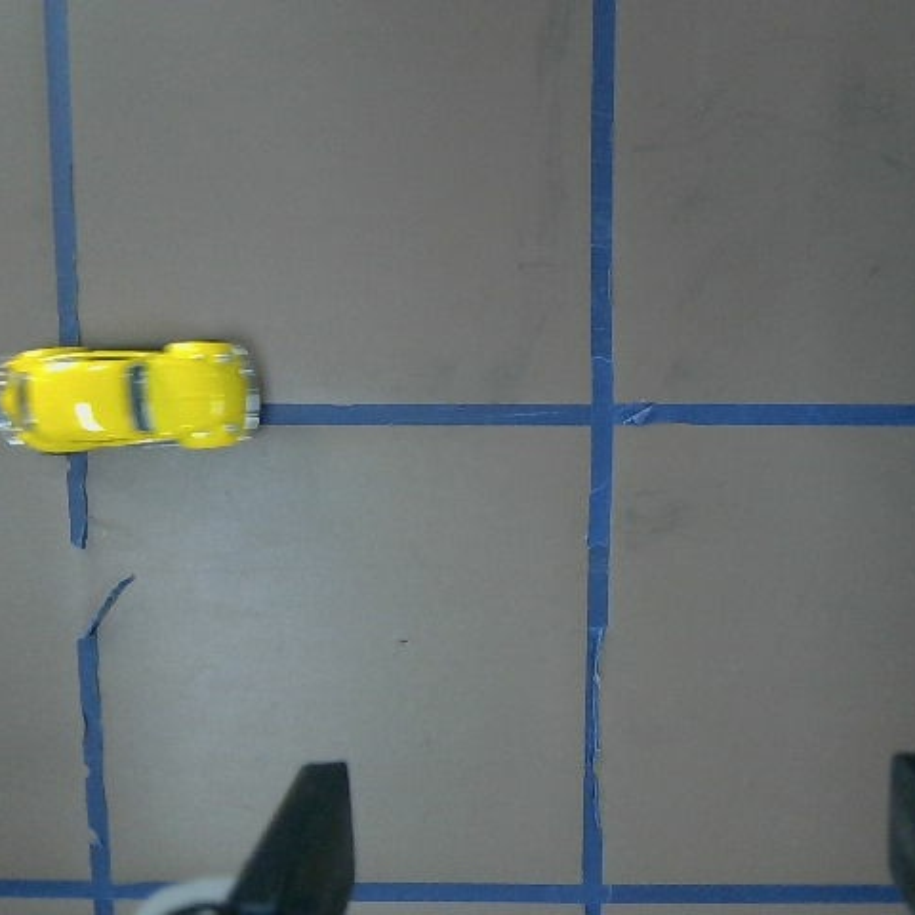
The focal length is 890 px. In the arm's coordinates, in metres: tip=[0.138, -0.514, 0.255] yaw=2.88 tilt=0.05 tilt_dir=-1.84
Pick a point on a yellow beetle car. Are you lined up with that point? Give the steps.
Yellow beetle car: pixel (63, 399)
Where the gripper would land: (576, 545)
Gap right in the picture: about -0.223 m
Gap up in the picture: about 0.075 m
Picture right, in the arm's axes = (cos(yaw), sin(yaw)) = (cos(2.88), sin(2.88)) = (-0.966, 0.259)
Picture up, in the arm's axes = (-sin(yaw), cos(yaw)) = (-0.259, -0.966)
Move = gap right * picture right + gap up * picture up = -0.223 * (-0.966, 0.259) + 0.075 * (-0.259, -0.966) = (0.196, -0.130) m
New position = tip + move = (0.138, -0.514) + (0.196, -0.130) = (0.334, -0.644) m
Length of the move = sqrt(0.196^2 + (-0.130)^2) = 0.235 m
Lined up (within 0.02 m)? 0.235 >= 0.02, so no
